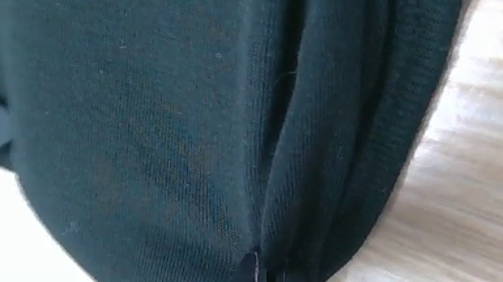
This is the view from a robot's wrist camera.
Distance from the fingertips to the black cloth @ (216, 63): 59 millimeters.
